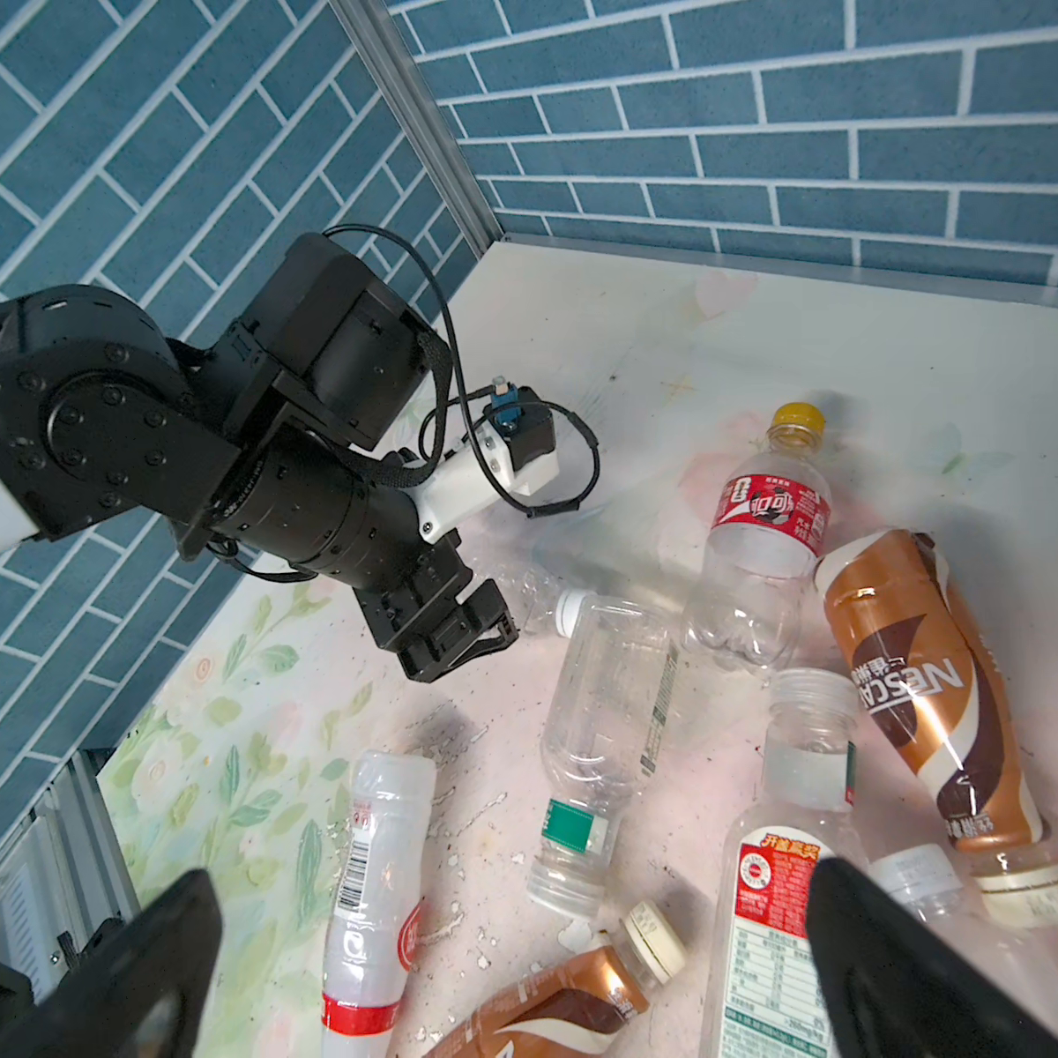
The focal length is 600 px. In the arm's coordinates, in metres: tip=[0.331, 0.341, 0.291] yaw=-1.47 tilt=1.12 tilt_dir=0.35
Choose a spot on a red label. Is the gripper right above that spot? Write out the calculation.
Red label: at (764, 501)
Spot straight below the gripper: (736, 950)
Offset right in the picture ≈ 0.061 m
Offset up in the picture ≈ 0.201 m
Picture right, in the arm's axes = (cos(yaw), sin(yaw)) = (cos(-1.47), sin(-1.47)) = (0.101, -0.995)
Picture up, in the arm's axes = (-sin(yaw), cos(yaw)) = (0.995, 0.101)
Move = offset right × picture right + offset up × picture up = 0.061 × (0.101, -0.995) + 0.201 × (0.995, 0.101) = (0.206, -0.040) m
Goal = tip + move = (0.331, 0.341) + (0.206, -0.040) = (0.537, 0.301) m
Length of the move = √(0.206² + (-0.040)²) = 0.210 m
Lined up (within 0.02 m)? 0.210 ≥ 0.02, so no
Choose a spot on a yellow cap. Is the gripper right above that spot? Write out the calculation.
Yellow cap: at (793, 413)
Spot straight below the gripper: (736, 950)
Offset right in the picture ≈ 0.092 m
Offset up in the picture ≈ 0.267 m
Picture right, in the arm's axes = (cos(yaw), sin(yaw)) = (cos(-1.47), sin(-1.47)) = (0.101, -0.995)
Picture up, in the arm's axes = (-sin(yaw), cos(yaw)) = (0.995, 0.101)
Move = offset right × picture right + offset up × picture up = 0.092 × (0.101, -0.995) + 0.267 × (0.995, 0.101) = (0.275, -0.065) m
Goal = tip + move = (0.331, 0.341) + (0.275, -0.065) = (0.606, 0.276) m
Length of the move = √(0.275² + (-0.065)²) = 0.283 m
Lined up (within 0.02 m)? 0.283 ≥ 0.02, so no
